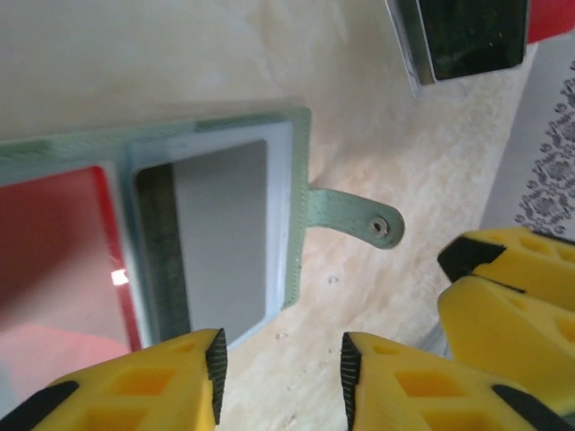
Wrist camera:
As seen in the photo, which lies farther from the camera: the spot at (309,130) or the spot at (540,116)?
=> The spot at (540,116) is deeper.
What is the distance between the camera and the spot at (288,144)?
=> 14.9 cm.
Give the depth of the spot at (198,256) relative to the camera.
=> Maybe 12.8 cm.
